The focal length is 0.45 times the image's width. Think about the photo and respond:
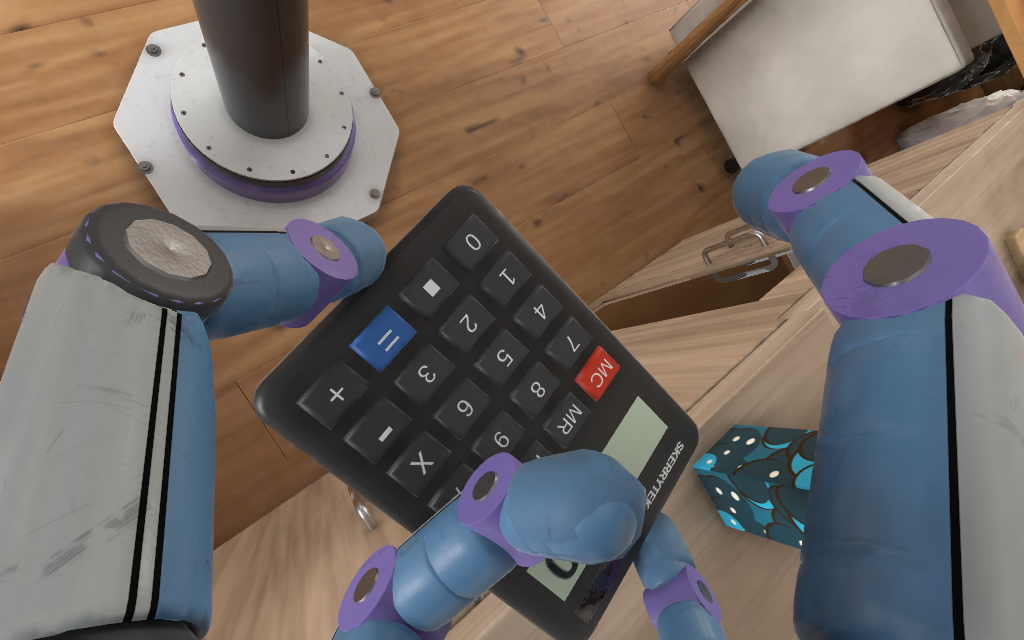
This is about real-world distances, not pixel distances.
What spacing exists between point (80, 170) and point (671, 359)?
1.13m

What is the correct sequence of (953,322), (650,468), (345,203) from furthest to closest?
(345,203)
(650,468)
(953,322)

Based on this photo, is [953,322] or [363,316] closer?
[953,322]

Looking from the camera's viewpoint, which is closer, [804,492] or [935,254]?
[935,254]

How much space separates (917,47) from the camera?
1.04 meters

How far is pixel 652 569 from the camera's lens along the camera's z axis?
0.18 meters

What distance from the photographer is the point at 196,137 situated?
87.5 centimetres

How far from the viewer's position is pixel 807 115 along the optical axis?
1.27m

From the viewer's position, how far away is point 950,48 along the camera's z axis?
99.9 cm

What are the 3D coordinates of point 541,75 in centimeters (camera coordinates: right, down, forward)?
(8.3, -69.0, 135.6)

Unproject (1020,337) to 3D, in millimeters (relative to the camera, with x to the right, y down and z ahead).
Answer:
(66, 2, 63)

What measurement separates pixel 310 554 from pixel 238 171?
70.9 centimetres

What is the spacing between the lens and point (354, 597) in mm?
122

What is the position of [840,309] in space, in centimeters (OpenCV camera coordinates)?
(5.2, -0.2, 7.6)

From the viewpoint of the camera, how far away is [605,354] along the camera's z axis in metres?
0.18

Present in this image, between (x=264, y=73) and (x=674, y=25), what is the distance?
1219mm

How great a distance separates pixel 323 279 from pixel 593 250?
127.3 cm

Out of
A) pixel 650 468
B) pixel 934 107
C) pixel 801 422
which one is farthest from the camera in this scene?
pixel 934 107

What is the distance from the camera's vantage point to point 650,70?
1499mm

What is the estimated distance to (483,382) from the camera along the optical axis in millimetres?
162

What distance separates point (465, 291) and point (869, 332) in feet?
0.38

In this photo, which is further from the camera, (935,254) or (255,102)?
(255,102)

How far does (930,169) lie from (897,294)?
31.66 inches
